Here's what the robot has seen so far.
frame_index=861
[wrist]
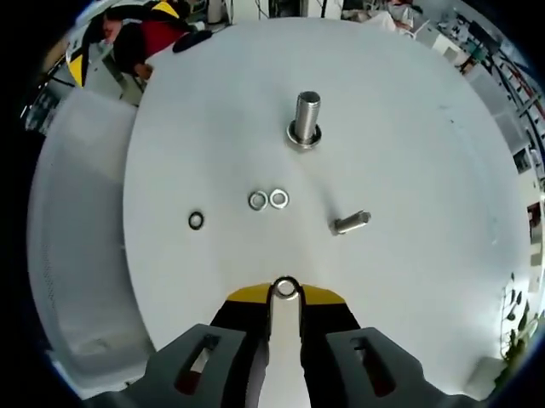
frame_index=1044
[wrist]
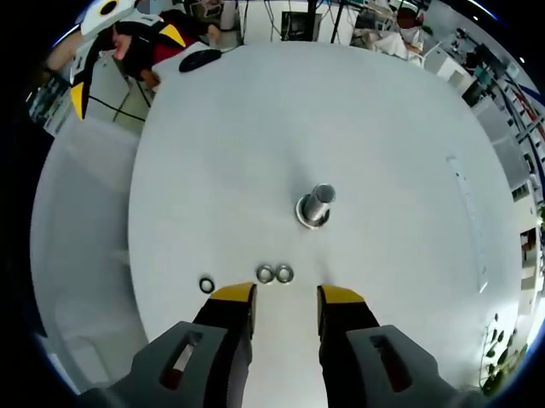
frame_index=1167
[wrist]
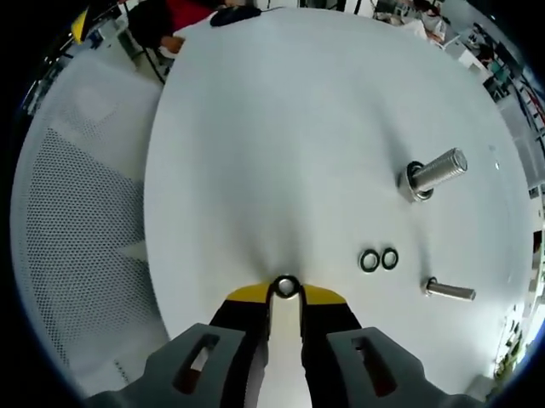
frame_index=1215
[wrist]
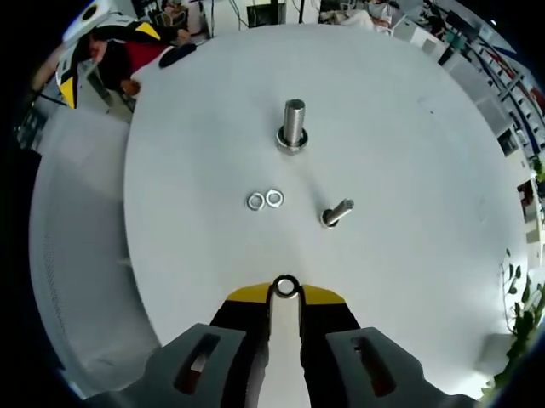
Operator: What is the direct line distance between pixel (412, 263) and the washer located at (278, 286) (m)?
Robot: 0.172 m.
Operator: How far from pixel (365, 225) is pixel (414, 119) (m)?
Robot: 0.242 m.
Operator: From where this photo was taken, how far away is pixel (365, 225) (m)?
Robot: 0.182 m.
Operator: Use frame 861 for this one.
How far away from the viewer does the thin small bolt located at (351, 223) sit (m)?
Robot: 0.124 m.
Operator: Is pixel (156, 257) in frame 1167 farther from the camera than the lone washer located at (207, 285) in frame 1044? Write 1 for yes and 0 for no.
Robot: 0
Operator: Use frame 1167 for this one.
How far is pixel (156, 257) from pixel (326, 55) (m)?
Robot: 0.292 m.
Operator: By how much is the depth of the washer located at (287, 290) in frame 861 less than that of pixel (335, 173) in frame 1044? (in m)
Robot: 0.092 m.
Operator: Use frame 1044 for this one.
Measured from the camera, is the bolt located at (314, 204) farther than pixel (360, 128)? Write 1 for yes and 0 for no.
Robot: 0
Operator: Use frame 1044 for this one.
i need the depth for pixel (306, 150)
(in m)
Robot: 0.223 m.
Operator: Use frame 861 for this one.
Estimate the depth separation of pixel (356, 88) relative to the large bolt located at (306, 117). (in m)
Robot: 0.073 m.
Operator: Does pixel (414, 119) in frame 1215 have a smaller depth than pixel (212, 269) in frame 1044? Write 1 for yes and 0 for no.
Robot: 0
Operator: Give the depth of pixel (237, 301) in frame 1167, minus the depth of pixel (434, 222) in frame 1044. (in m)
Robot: -0.121 m.
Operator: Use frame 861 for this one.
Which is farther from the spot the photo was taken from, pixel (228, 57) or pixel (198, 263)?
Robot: Pixel (228, 57).
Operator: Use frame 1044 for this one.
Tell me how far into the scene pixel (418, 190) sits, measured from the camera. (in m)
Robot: 0.212 m.
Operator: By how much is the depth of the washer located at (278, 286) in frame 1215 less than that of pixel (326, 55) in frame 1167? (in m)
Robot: 0.044 m.
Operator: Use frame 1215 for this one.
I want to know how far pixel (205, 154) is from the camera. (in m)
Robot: 0.205 m.
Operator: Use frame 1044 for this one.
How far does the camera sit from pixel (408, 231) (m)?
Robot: 0.194 m.
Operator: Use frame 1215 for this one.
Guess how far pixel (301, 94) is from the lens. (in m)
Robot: 0.234 m.
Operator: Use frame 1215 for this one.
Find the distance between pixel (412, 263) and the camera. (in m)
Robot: 0.170 m.
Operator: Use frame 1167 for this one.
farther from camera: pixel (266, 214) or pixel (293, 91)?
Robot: Pixel (293, 91).
